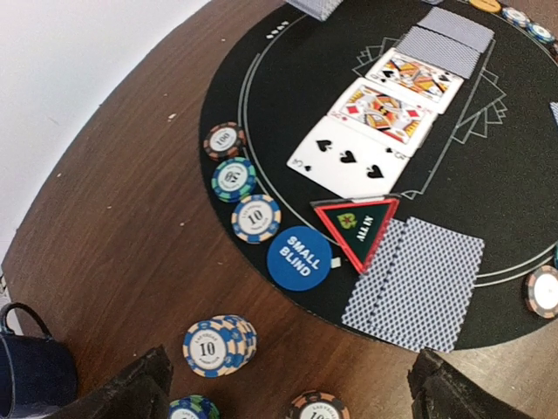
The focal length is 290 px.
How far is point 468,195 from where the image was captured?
20.2cm

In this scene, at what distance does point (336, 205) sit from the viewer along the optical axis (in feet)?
0.727

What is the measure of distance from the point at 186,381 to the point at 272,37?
15.01 inches

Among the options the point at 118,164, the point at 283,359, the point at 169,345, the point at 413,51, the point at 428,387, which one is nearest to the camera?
the point at 428,387

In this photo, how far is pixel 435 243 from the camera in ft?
0.641

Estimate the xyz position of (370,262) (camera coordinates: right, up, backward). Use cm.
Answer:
(5.9, -3.1, -20.2)

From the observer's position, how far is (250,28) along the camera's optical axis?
0.339 metres

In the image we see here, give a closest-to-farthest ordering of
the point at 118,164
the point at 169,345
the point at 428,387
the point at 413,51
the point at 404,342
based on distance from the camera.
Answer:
the point at 428,387 → the point at 404,342 → the point at 169,345 → the point at 413,51 → the point at 118,164

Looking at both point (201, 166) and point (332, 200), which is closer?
point (332, 200)

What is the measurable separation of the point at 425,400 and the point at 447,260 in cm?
13.3

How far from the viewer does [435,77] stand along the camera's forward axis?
244mm

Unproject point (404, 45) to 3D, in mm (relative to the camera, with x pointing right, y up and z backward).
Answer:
(130, 189, -267)

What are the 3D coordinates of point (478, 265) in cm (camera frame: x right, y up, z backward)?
(13.6, -3.4, -17.7)

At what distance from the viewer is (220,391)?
0.198 m

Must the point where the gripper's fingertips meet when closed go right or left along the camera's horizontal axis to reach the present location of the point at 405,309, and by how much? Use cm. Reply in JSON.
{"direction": "right", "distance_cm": 8.1}

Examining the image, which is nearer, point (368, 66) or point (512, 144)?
point (512, 144)

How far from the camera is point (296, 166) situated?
24.4cm

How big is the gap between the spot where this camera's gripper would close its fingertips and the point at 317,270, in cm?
11.7

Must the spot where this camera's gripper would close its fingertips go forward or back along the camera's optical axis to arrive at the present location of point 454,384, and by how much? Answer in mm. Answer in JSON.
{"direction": "back", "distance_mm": 28}

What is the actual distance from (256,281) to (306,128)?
0.140 meters

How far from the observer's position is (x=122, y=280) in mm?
252

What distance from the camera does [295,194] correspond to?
9.33 inches

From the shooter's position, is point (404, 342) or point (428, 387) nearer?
point (428, 387)

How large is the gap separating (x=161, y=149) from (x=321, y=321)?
0.789 feet

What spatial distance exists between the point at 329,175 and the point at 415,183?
0.230 feet

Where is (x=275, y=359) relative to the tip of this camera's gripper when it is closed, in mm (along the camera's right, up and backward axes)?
(-10, -50, -105)

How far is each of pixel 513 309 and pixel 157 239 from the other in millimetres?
306
